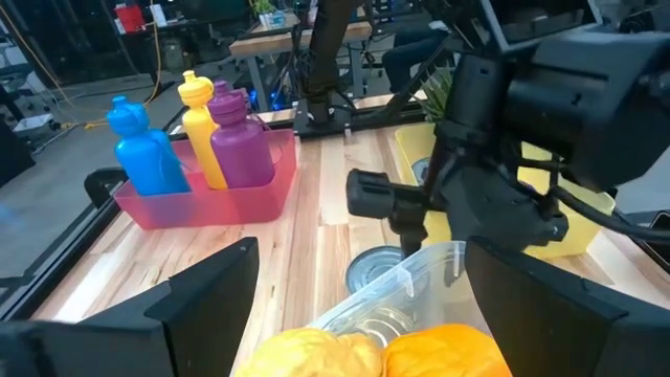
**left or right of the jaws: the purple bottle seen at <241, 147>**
left

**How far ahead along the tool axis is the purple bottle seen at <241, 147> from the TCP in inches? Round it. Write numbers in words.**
thirteen inches

